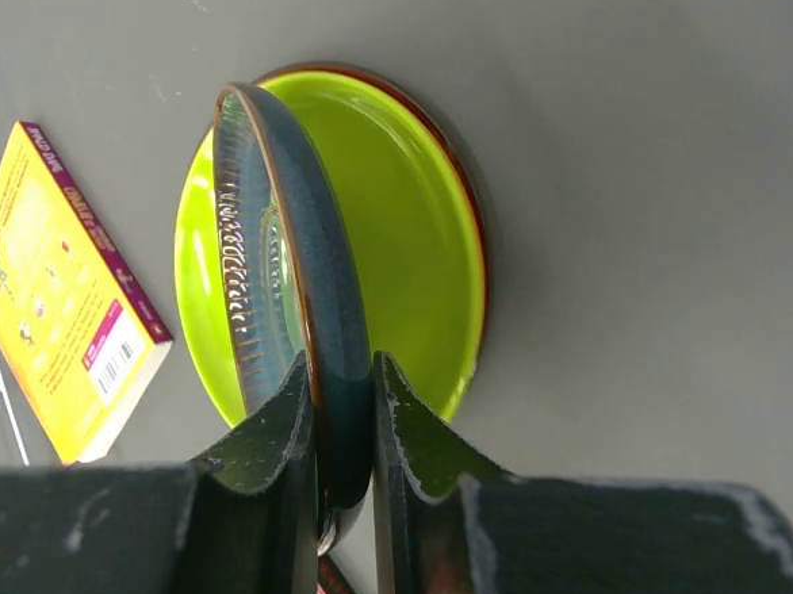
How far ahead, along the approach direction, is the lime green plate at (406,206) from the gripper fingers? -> 0.055 metres.
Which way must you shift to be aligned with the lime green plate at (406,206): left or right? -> Right.
